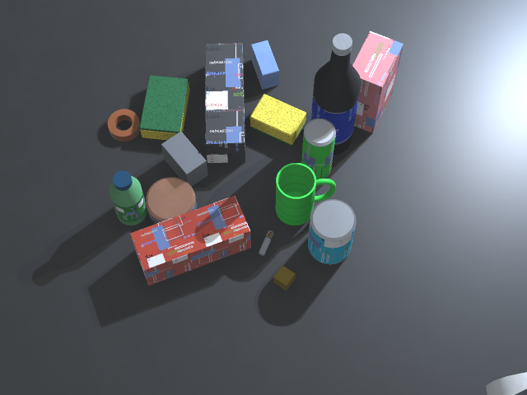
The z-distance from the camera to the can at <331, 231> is 5.1 feet.
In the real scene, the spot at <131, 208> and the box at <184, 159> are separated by 0.4 feet, point to point.
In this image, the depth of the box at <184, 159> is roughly 5.5 feet.
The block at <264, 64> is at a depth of 5.8 feet.
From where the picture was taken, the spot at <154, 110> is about 5.7 feet away.
